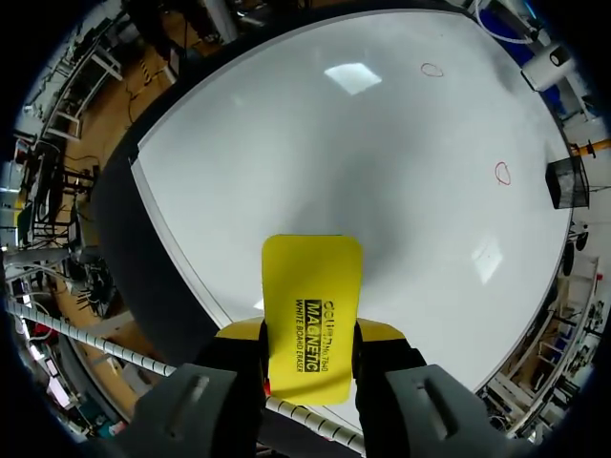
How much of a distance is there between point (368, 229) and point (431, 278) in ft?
0.26

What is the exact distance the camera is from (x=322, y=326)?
3.35 inches

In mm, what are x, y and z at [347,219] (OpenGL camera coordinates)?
(30, 11, -163)

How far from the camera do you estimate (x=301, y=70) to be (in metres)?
0.16

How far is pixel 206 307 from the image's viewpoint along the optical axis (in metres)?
0.17

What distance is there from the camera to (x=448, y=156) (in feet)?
0.52

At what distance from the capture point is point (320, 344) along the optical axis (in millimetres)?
85

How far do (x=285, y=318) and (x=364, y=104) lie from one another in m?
0.19

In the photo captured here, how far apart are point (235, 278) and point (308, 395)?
0.378 feet

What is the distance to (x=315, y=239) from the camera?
3.39 inches

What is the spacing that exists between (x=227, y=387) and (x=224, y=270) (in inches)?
5.19

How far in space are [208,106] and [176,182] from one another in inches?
3.57

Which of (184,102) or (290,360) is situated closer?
(290,360)

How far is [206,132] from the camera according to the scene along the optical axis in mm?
166

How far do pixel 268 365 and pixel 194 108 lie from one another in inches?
9.84

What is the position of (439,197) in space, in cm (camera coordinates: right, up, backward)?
(12.2, 3.5, -16.0)

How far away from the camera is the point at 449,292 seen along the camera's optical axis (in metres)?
0.16

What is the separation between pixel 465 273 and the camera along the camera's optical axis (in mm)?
159

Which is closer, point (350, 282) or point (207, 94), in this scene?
point (350, 282)

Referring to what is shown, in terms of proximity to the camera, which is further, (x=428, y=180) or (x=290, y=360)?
(x=428, y=180)

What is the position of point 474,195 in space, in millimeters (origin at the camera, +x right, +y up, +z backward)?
(175, 41, -159)
